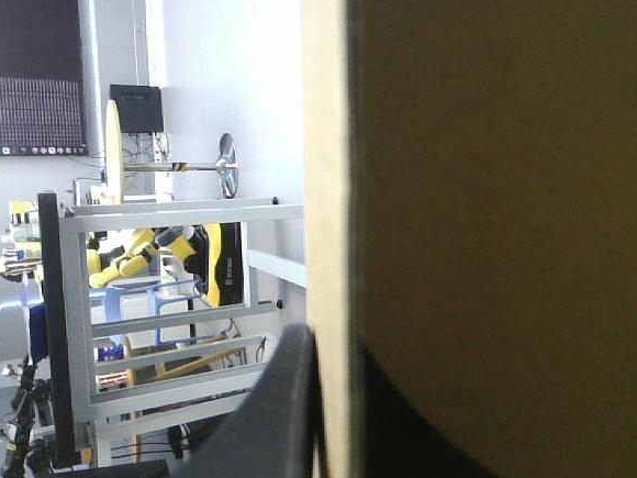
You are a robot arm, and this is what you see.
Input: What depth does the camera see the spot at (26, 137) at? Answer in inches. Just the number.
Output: 150.0
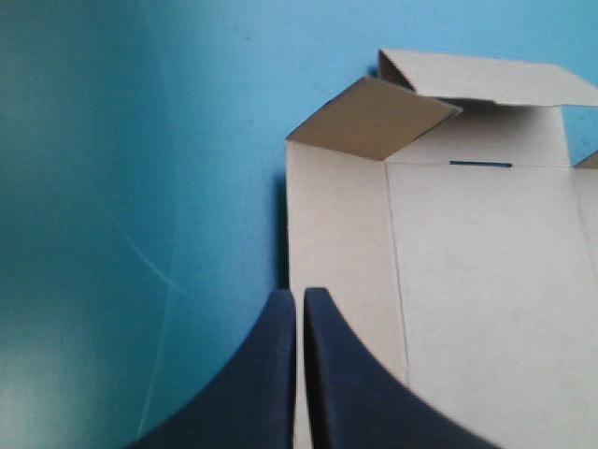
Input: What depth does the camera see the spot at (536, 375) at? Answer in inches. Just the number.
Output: 14.4
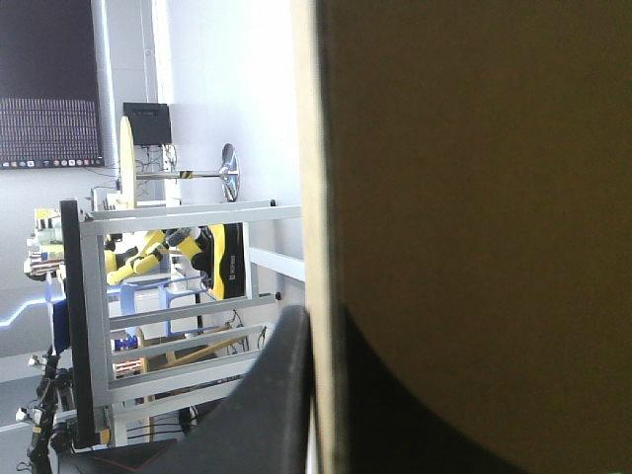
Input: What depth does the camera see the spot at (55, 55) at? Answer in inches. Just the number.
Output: 150.7
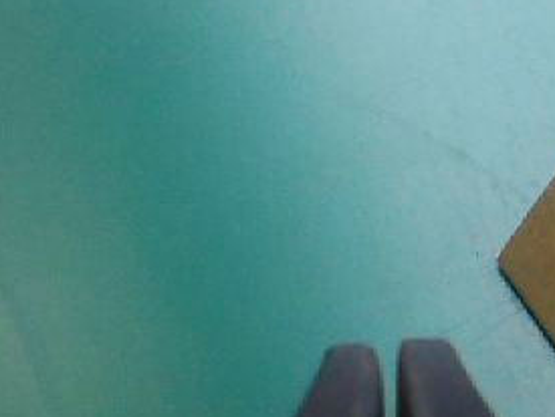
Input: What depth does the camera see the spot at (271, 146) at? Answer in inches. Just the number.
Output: 19.4
